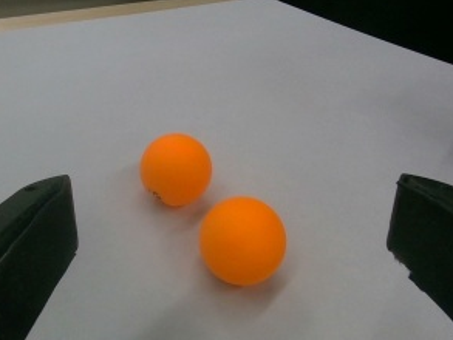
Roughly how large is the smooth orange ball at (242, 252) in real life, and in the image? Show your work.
Real size ~ 3.9 cm
Opposite edges: (242, 197), (242, 285)
Apparent size = 285 - 197 = 88 px
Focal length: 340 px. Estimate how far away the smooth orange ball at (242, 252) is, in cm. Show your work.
Depth = focal length * real size / apparent size = 340 * 3.9 / 88 = 15.1 cm
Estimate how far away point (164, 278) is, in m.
0.16
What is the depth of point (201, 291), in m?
0.16
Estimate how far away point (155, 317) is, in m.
0.15
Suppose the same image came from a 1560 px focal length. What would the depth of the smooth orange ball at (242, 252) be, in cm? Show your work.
Depth = focal length * real size / apparent size = 1560 * 3.9 / 88 = 69.1 cm
